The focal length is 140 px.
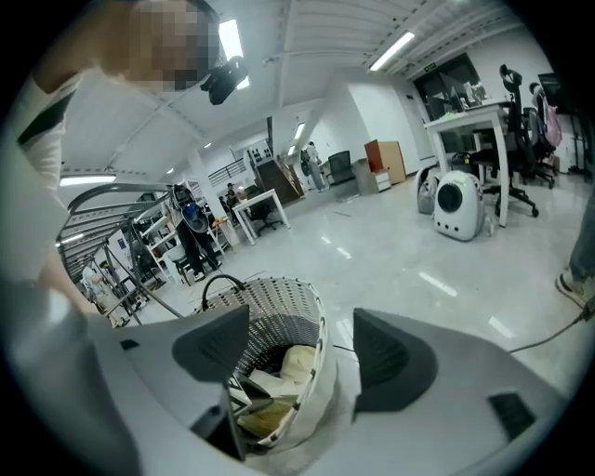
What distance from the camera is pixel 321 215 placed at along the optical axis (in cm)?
252.1

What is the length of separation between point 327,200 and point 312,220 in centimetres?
145.1

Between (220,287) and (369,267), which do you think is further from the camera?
(220,287)

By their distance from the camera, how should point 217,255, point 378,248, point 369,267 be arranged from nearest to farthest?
1. point 369,267
2. point 378,248
3. point 217,255

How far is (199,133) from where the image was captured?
2295 millimetres

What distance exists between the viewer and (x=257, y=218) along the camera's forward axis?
9.645ft

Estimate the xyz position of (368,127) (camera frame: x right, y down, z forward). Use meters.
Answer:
(1.410, -2.329, 2.258)

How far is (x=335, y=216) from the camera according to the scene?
2133 mm

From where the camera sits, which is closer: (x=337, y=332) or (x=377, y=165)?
(x=337, y=332)

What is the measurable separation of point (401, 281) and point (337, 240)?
0.771 m

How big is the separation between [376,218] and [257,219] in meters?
2.364

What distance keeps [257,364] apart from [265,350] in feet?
0.217

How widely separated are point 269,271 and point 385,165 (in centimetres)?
291.0

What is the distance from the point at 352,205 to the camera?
226.6cm

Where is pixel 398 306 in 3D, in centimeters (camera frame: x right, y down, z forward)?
(42.7, 28.8, 50.3)

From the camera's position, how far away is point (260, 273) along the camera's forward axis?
1.346 m

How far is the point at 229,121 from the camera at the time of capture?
252.1 centimetres

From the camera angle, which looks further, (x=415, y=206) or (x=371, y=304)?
(x=415, y=206)

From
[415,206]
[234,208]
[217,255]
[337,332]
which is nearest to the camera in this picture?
[337,332]

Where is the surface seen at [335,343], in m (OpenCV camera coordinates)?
(0.141, 0.420, 0.485)

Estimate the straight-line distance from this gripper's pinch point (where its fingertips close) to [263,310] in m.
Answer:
0.344

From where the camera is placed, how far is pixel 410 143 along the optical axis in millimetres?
2465

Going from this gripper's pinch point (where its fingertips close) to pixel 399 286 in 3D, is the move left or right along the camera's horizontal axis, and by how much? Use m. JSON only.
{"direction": "right", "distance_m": 0.495}

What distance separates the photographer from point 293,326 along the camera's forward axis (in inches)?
15.63

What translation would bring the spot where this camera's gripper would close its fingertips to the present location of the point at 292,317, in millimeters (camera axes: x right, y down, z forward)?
(-16, 174, 274)

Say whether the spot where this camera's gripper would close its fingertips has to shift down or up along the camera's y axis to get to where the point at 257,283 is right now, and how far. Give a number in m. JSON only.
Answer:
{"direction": "down", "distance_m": 0.065}

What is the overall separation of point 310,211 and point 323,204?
377mm
